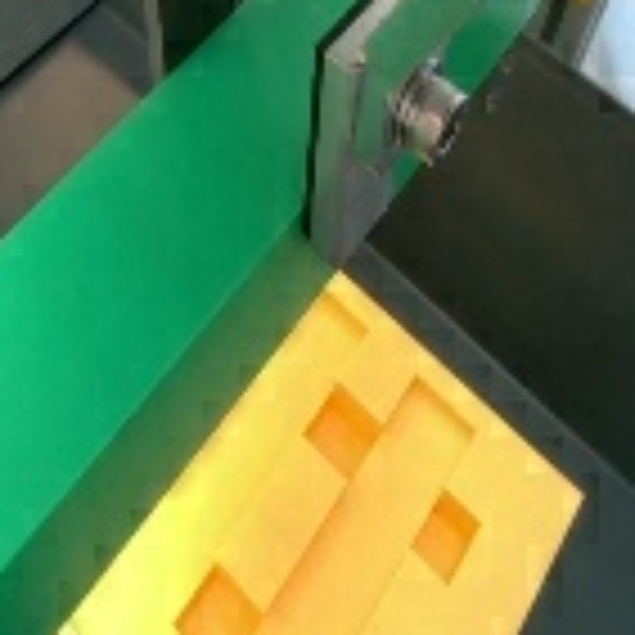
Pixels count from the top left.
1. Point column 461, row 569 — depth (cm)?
37.2 centimeters
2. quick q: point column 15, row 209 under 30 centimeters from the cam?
no
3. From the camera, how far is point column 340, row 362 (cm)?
42.2 centimeters
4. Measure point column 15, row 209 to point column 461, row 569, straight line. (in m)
0.349 meters
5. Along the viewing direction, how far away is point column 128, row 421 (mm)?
120 millimeters
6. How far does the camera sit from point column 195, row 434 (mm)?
146 millimeters
